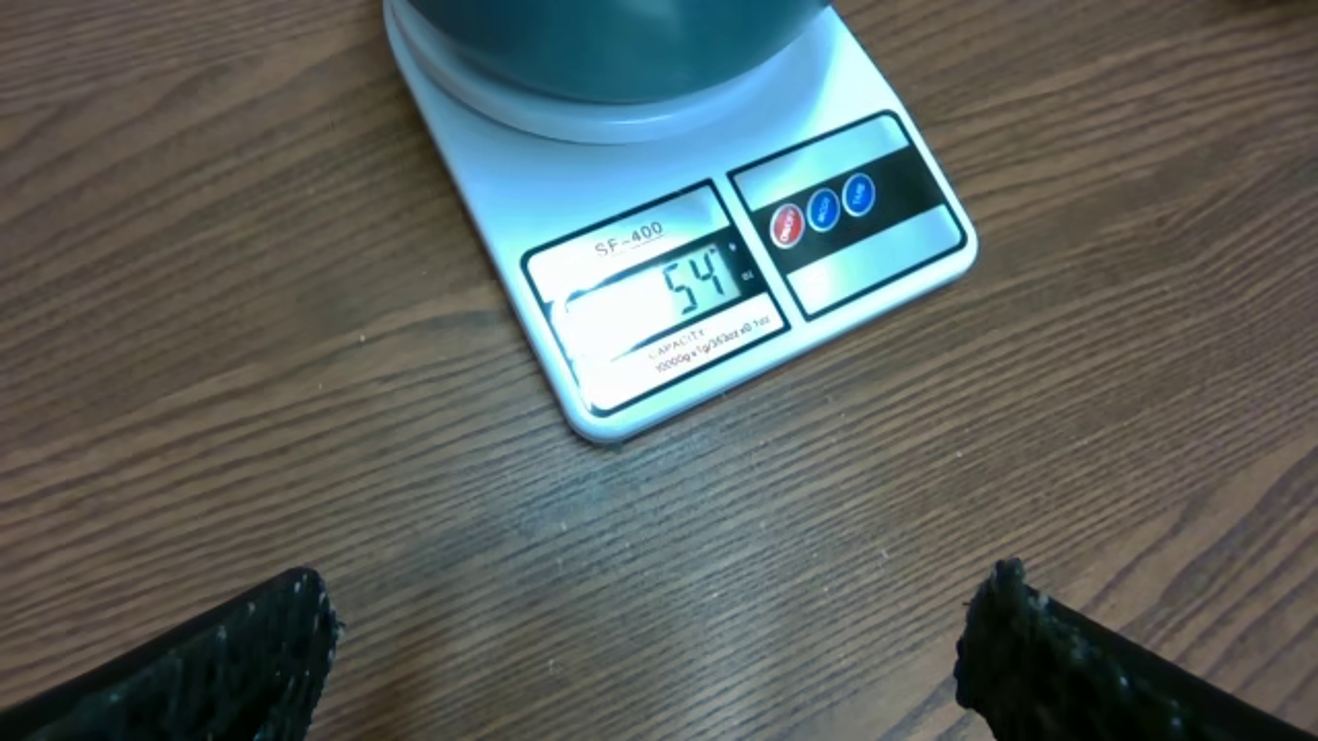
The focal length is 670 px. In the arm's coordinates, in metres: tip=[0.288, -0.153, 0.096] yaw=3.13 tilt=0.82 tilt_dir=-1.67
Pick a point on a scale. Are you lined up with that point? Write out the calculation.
Scale: pixel (715, 223)
Spot straight below the gripper: (625, 614)
Gap right in the picture ≈ 0.025 m
Gap up in the picture ≈ 0.116 m
Picture right, in the arm's axes = (cos(yaw), sin(yaw)) = (cos(3.13), sin(3.13)) = (-1.000, 0.012)
Picture up, in the arm's axes = (-sin(yaw), cos(yaw)) = (-0.012, -1.000)
Move = gap right × picture right + gap up × picture up = 0.025 × (-1.000, 0.012) + 0.116 × (-0.012, -1.000) = (-0.026, -0.116) m
Target = tip + move = (0.288, -0.153) + (-0.026, -0.116) = (0.262, -0.269) m
Length of the move = √((-0.026)² + (-0.116)²) = 0.119 m
Lined up (within 0.02 m)? 0.119 ≥ 0.02, so no
